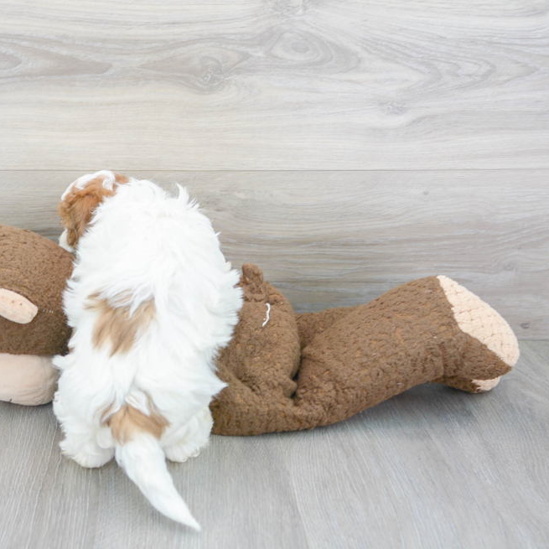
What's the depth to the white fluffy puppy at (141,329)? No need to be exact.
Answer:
54 centimeters
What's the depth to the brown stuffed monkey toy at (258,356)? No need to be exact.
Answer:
64 centimeters
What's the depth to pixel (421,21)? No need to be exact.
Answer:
66 centimeters
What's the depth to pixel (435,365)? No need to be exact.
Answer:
62 centimeters
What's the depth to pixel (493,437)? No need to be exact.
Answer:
63 centimeters
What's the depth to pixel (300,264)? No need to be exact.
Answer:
75 centimeters
